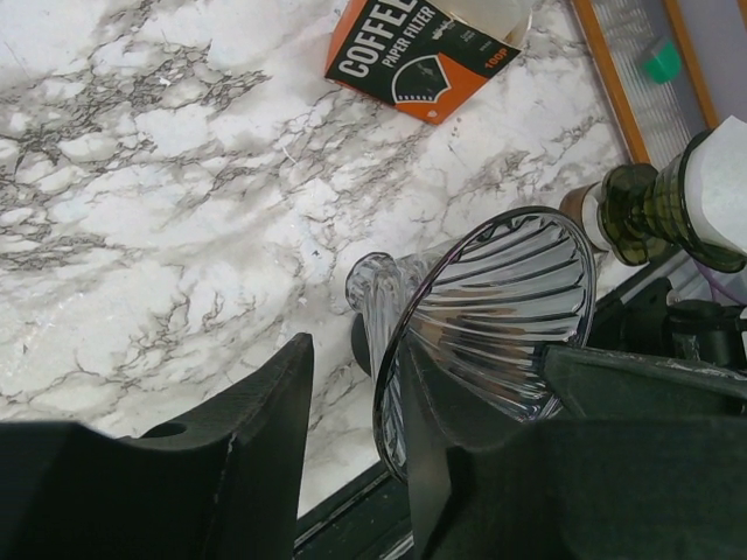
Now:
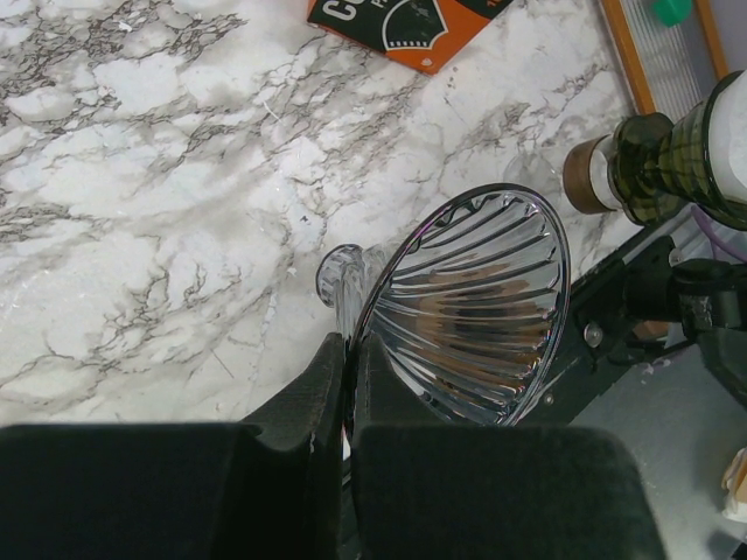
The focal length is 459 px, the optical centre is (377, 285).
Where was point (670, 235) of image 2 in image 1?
[667, 277]
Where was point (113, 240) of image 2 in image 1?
[142, 268]
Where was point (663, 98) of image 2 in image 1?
[656, 148]
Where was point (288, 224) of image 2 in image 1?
[301, 257]
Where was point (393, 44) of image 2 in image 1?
[402, 98]
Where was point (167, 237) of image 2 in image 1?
[190, 266]
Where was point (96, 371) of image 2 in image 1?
[118, 388]
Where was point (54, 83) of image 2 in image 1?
[100, 129]
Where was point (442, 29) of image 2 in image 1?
[446, 86]
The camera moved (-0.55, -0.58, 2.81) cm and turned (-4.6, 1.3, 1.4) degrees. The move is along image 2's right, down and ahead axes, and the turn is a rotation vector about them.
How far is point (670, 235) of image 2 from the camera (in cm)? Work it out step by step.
Same point in image 1: (667, 277)
Lens distortion: small
Corrected for the turn = (667, 277) rotated by (4.6, -1.3, -1.4) degrees = (653, 233)
Parallax in x = 653 - 670 = -17 px
Pixels from centre = 653 - 377 = 276 px
Depth = (focal length × move right - pixels from centre × move ahead) / parallax = (459 × (-0.55) - 276 × 2.81) / (-17) = (-252.45 - 775.56) / (-17) = -1028.01 / (-17) = 60.5 cm
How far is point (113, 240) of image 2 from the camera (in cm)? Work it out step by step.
Same point in image 1: (142, 268)
Lens distortion: small
Corrected for the turn = (142, 268) rotated by (4.6, -1.3, -1.4) degrees = (126, 236)
Parallax in x = 126 - 113 = 13 px
Pixels from centre = 126 - 377 = -251 px
Depth = (focal length × move right - pixels from centre × move ahead) / parallax = (459 × (-0.55) - (-251) × 2.81) / 13 = (-252.45 - (-705.31)) / 13 = 452.86 / 13 = 34.8 cm
